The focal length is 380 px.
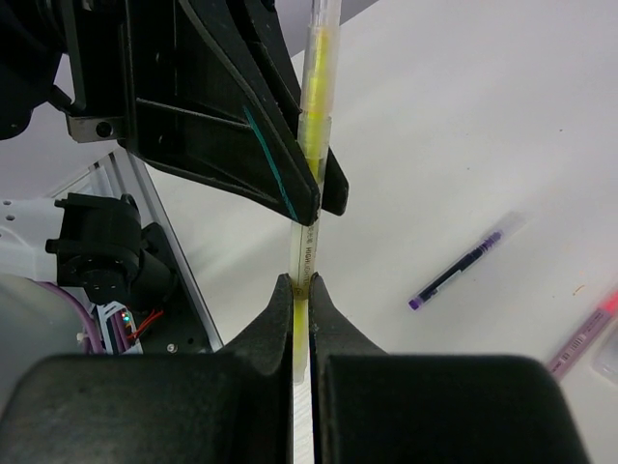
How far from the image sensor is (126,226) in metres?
0.362

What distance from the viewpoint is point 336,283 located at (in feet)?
1.297

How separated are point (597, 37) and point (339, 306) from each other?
45.2cm

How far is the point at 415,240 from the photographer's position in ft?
1.290

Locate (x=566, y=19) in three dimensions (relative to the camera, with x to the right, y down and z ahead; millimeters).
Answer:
(335, -275, 483)

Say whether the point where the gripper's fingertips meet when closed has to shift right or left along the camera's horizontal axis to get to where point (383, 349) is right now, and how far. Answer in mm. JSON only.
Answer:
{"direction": "right", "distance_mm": 73}

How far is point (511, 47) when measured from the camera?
1.597ft

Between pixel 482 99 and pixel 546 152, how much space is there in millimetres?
107

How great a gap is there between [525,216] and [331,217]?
0.655ft

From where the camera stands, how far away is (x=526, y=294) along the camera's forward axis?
33.5 centimetres

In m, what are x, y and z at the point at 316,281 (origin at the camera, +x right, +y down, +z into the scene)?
(0.003, 0.018, 0.138)

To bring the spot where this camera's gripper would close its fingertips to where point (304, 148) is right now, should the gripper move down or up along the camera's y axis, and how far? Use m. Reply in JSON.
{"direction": "up", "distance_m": 0.047}

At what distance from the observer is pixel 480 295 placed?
34.7 centimetres

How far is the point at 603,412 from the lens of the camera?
279mm

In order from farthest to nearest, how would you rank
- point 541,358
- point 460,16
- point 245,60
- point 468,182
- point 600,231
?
point 460,16
point 468,182
point 600,231
point 541,358
point 245,60

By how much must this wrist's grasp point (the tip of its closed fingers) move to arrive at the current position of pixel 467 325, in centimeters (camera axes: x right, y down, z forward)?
(14.6, 6.2, 18.9)

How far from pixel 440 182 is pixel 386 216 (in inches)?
2.81

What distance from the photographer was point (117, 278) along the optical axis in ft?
1.151

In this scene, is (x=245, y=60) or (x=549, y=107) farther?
(x=549, y=107)

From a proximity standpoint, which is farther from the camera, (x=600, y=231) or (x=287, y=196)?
(x=600, y=231)

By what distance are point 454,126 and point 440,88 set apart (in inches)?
2.75

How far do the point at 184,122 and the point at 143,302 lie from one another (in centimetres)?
32.0

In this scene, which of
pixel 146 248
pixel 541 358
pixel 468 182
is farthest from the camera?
pixel 146 248

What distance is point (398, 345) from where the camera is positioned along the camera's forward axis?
0.347 meters

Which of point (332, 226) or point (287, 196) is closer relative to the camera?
point (287, 196)

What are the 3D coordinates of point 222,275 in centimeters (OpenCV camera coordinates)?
(-10.0, 4.9, 44.5)

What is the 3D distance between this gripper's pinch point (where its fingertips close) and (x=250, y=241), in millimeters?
315
